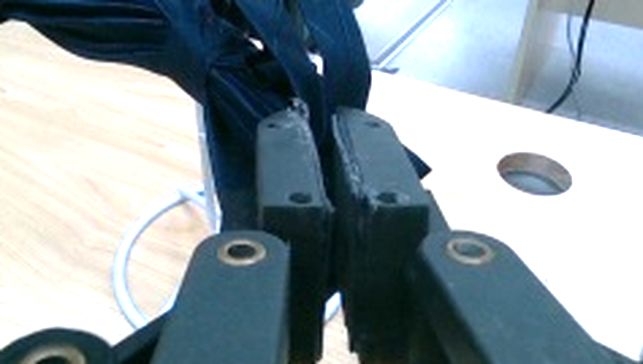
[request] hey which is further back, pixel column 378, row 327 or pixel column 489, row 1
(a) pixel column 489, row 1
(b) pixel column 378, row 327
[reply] (a) pixel column 489, row 1
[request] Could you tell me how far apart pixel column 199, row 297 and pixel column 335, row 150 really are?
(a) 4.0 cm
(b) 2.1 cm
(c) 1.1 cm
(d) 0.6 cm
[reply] (a) 4.0 cm
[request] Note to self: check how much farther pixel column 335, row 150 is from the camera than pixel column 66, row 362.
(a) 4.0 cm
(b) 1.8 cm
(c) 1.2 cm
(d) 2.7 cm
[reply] (a) 4.0 cm
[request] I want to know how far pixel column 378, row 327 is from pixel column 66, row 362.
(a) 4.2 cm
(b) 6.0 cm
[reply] (a) 4.2 cm
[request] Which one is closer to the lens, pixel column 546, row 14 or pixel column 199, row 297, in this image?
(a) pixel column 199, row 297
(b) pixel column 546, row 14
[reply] (a) pixel column 199, row 297
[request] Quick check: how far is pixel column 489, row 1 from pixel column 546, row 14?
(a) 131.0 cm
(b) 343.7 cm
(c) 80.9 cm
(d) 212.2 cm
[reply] (c) 80.9 cm
